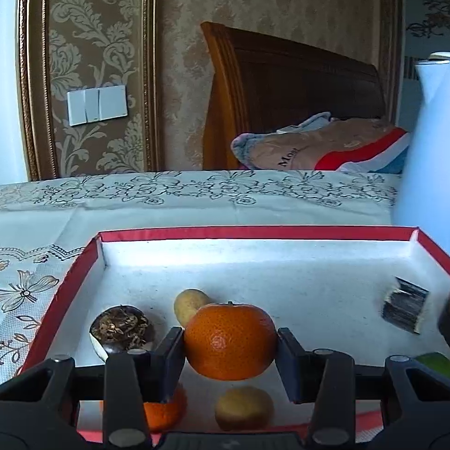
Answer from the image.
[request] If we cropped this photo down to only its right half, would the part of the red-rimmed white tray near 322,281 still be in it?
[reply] Yes.
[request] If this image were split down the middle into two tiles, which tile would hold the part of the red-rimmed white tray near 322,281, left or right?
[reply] Right.
